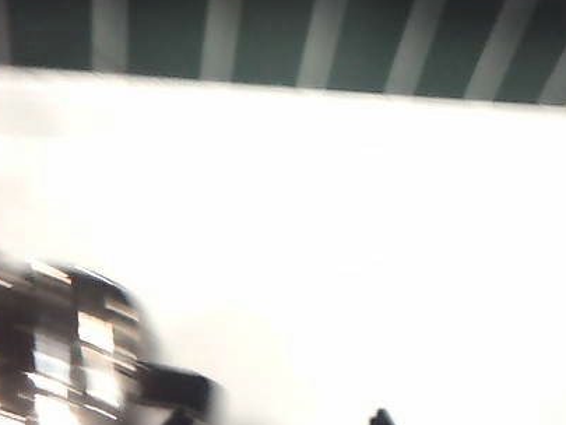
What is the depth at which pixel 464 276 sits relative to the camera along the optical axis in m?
0.479

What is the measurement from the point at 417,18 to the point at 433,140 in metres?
0.119

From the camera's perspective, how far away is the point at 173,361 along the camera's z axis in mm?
387

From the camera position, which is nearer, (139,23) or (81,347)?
(81,347)

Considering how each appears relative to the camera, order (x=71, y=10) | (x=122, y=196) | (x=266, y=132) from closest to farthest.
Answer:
(x=71, y=10) → (x=122, y=196) → (x=266, y=132)

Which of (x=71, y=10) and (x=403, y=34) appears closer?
(x=71, y=10)

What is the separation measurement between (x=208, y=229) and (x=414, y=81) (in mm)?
208

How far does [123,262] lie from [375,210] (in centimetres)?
20.2

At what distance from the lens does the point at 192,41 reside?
1.542ft

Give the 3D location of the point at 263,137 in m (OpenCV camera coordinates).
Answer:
(-0.016, -0.062, 0.528)

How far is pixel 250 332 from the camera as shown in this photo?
0.412 m

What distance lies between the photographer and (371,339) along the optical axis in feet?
1.384

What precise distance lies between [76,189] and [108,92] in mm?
75

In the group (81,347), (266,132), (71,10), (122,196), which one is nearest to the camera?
(81,347)

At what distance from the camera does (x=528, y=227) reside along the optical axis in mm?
537

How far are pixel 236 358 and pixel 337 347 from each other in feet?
0.213

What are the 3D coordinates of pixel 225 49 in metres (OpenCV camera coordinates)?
(-0.043, -0.122, 0.477)

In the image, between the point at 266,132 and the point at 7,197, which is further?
the point at 266,132

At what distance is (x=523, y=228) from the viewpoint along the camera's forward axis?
535 mm

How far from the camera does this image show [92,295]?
0.290 meters

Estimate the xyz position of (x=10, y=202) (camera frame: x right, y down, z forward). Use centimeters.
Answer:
(-18.7, -0.8, 46.3)

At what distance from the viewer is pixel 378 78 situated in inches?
20.14

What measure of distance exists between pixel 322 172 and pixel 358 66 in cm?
9.8
